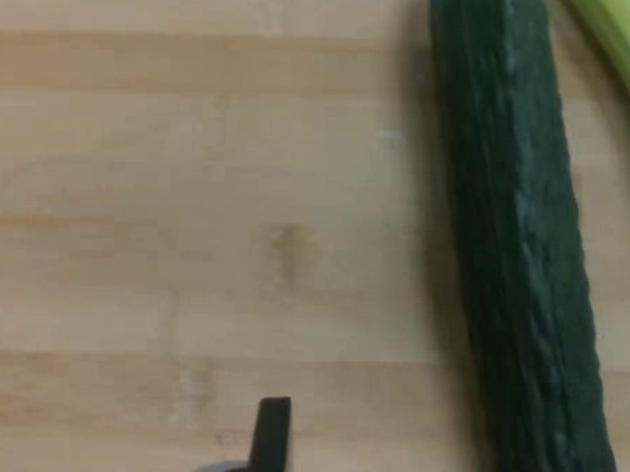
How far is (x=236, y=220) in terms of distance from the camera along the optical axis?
29.2 cm

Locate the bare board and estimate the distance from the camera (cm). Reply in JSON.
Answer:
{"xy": [168, 215], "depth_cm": 29.4}

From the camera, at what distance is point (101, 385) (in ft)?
0.910

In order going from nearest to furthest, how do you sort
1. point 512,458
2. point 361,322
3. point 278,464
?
1. point 278,464
2. point 512,458
3. point 361,322

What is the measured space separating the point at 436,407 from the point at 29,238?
0.150 metres

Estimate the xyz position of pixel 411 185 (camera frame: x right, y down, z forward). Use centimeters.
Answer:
(3.4, -1.8, 29.2)

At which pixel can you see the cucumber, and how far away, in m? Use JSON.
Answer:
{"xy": [523, 260], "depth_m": 0.246}

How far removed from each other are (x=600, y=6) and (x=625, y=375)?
0.124 meters

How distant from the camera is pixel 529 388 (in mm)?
240

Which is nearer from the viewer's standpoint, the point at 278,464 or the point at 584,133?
the point at 278,464

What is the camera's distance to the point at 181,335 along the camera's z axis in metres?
0.281

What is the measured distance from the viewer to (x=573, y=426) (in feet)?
0.770

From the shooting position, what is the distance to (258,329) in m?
0.280

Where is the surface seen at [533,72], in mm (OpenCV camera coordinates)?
(67, -50, 260)

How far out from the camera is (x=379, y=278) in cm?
28.2

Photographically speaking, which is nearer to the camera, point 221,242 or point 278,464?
point 278,464

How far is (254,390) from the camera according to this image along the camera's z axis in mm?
274

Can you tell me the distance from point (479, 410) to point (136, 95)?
0.536 ft

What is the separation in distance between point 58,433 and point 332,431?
0.089 metres
